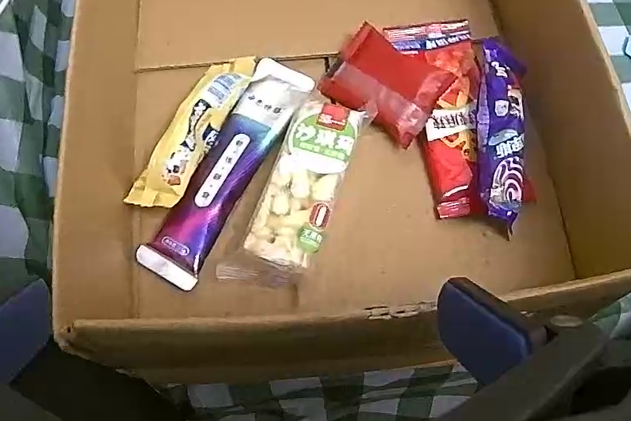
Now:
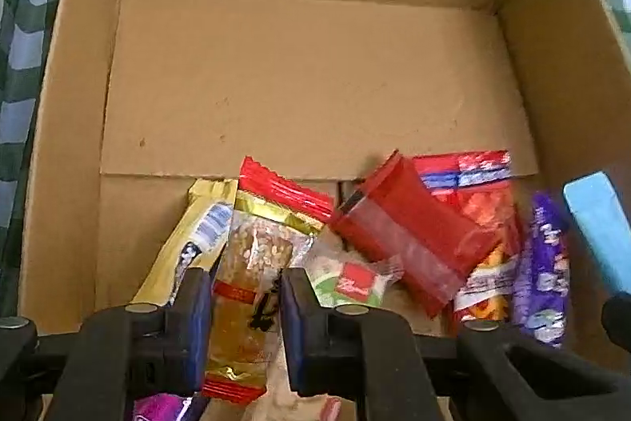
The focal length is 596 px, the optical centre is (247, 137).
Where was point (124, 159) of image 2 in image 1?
[153, 57]
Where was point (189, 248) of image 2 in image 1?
[201, 103]
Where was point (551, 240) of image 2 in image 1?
[501, 73]
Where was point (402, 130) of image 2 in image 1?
[379, 14]
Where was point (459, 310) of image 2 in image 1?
[431, 139]
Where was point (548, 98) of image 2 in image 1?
out of view
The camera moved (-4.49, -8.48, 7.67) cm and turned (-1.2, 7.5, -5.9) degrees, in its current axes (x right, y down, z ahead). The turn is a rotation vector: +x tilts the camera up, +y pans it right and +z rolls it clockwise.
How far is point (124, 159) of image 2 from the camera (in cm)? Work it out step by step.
In image 1: (153, 57)
Lens distortion: small
Without the rotation = (153, 57) rotated by (1.2, -7.5, 5.9) degrees = (80, 28)
Parallax in y = 28 - 159 = -131 px
Pixels from centre = 28 - 137 = -109 px
Depth = (focal length * move down - pixels from centre * move ahead) / parallax = (596 * (-8.48) - (-109) * 7.67) / (-131) = (-5054.08 - (-836.03)) / (-131) = -4218.05 / (-131) = 32.2 cm
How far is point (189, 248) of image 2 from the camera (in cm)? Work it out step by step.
In image 1: (201, 103)
Lens distortion: small
Without the rotation = (201, 103) rotated by (1.2, -7.5, 5.9) degrees = (126, 81)
Parallax in y = 81 - 248 = -167 px
Pixels from centre = 81 - 137 = -56 px
Depth = (focal length * move down - pixels from centre * move ahead) / parallax = (596 * (-8.48) - (-56) * 7.67) / (-167) = (-5054.08 - (-429.52)) / (-167) = -4624.56 / (-167) = 27.7 cm
